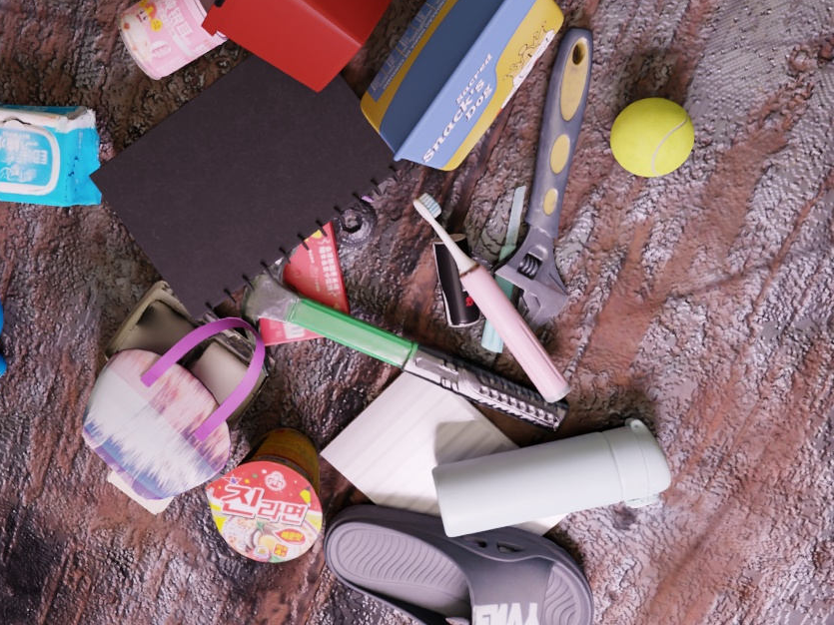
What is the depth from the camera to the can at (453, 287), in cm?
83.7
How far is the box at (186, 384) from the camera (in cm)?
89.5
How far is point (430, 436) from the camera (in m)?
0.893
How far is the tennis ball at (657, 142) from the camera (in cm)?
76.4
